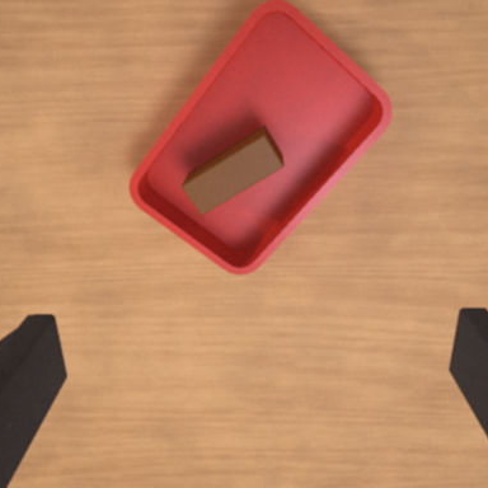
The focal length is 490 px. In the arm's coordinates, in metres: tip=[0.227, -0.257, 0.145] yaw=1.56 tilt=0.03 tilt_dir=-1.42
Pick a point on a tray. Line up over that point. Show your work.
Tray: pixel (296, 118)
Going straight down, the gripper lands at: (265, 145)
Offset right in the image ≈ 0.022 m
Offset up in the image ≈ 0.011 m
Image right, in the arm's axes = (cos(yaw), sin(yaw)) = (cos(1.56), sin(1.56)) = (0.011, 1.000)
Image up, in the arm's axes = (-sin(yaw), cos(yaw)) = (-1.000, 0.011)
Move = offset right × image right + offset up × image up = 0.022 × (0.011, 1.000) + 0.011 × (-1.000, 0.011) = (-0.011, 0.022) m
New position = tip + move = (0.227, -0.257) + (-0.011, 0.022) = (0.216, -0.235) m
Distance to move = √((-0.011)² + 0.022²) = 0.025 m
Already lined up (within 0.02 m)? 0.025 ≥ 0.02, so no
